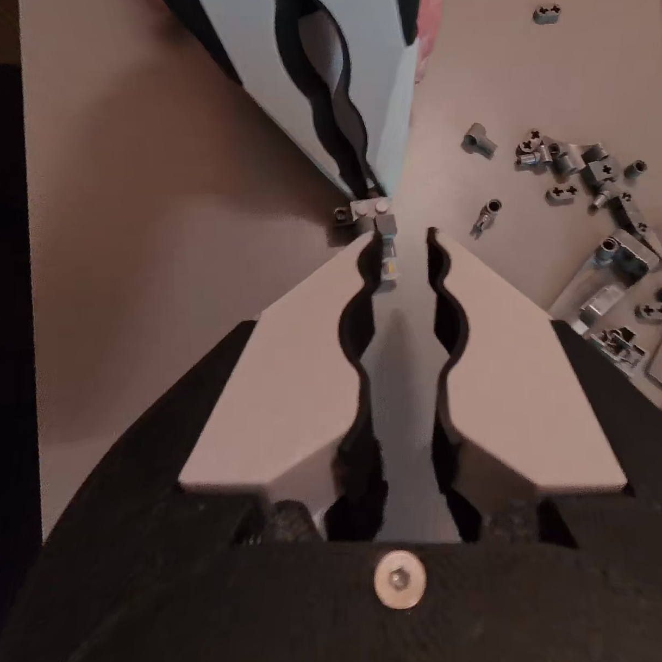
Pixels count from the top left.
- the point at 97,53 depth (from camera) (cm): 19
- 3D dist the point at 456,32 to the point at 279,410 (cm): 22
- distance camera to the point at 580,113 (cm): 19
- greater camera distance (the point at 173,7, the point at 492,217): point at 492,217
